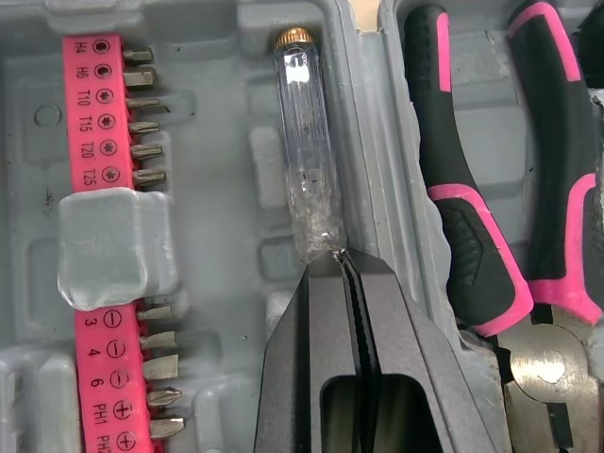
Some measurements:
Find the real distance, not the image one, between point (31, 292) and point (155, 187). About 4.6 centimeters
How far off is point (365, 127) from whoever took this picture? About 10.7 centimeters
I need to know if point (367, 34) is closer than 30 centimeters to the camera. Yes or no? Yes
